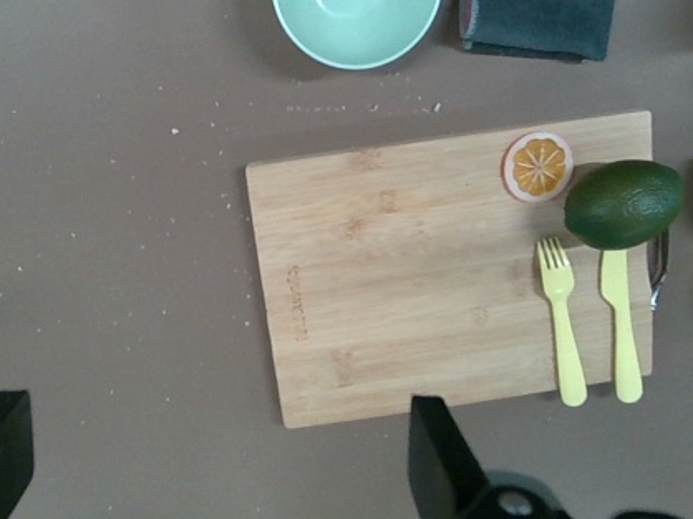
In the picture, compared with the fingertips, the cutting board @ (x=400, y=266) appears higher.
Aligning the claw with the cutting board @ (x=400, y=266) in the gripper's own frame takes 4.8 in right and 2.2 in down.
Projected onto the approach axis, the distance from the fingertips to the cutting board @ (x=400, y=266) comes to 14.2 in.
